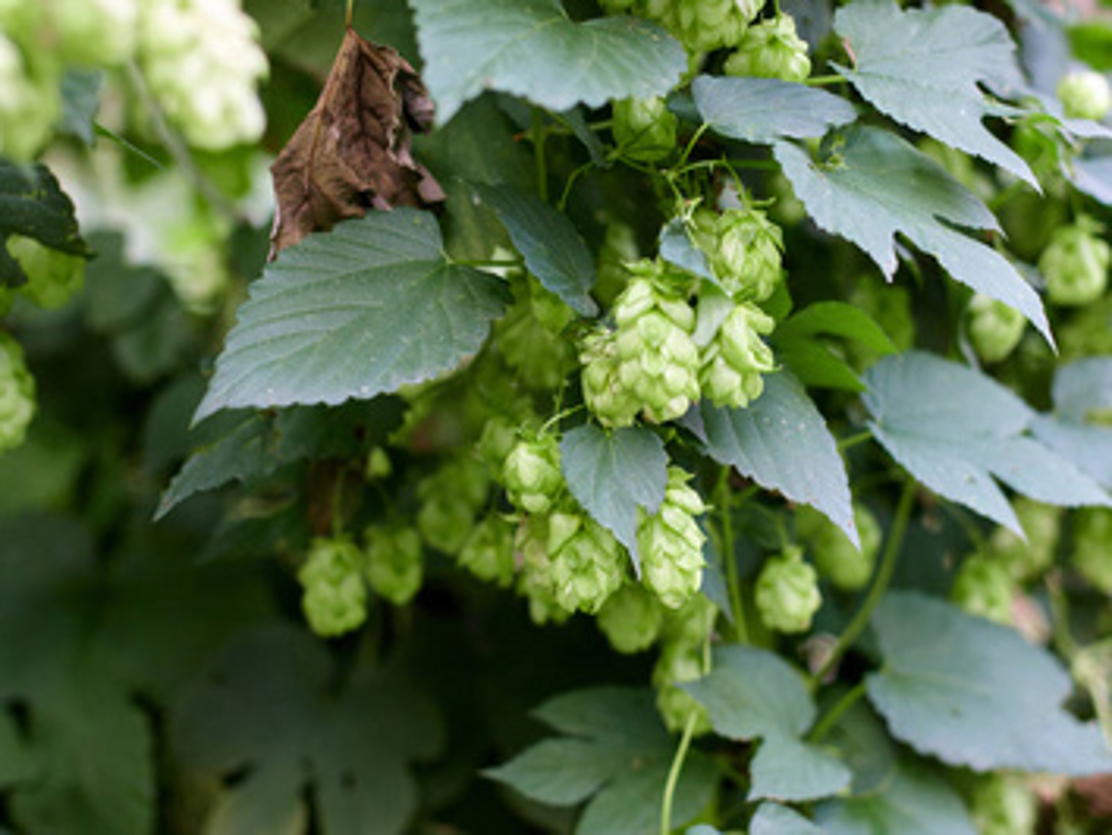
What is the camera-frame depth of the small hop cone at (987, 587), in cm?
74.1
